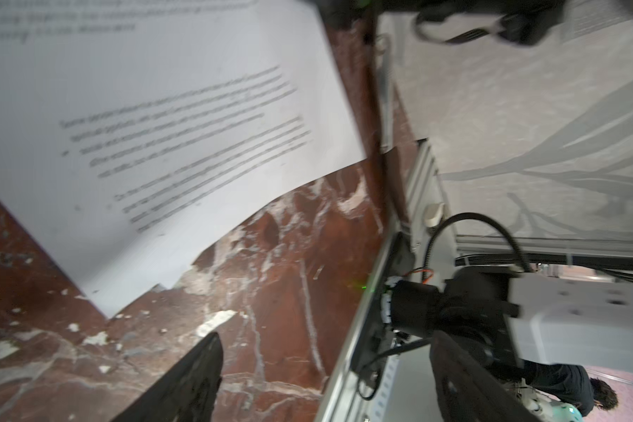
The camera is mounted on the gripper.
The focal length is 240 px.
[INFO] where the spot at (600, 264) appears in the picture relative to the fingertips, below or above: Above
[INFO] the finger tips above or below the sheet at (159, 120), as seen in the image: Below
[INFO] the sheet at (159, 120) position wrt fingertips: Left: 10.0 cm; up: 6.8 cm; forward: 9.2 cm
